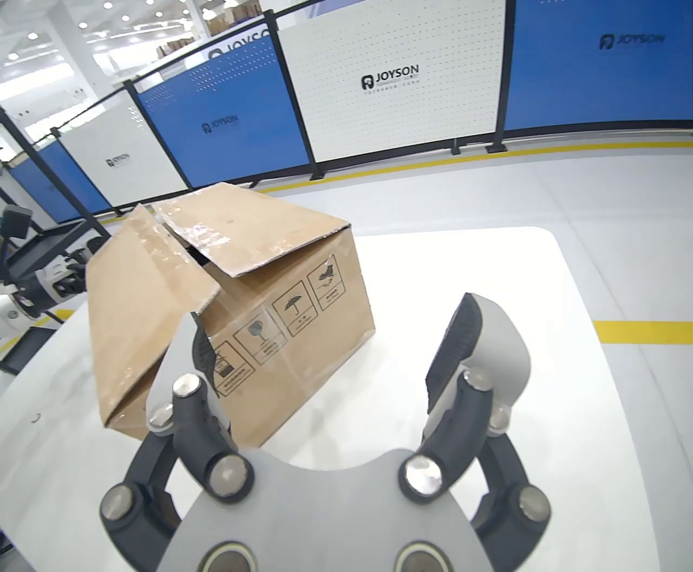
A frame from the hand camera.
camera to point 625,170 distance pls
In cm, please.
I'd estimate 146.5 centimeters.
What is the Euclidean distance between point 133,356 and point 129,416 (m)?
roughly 0.043 meters
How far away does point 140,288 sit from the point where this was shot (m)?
About 0.250 meters.
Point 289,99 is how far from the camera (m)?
Depth: 2.066 meters.
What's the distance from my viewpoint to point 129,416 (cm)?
Estimated at 18.2 centimeters.
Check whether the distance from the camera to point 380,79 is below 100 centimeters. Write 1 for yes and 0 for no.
0
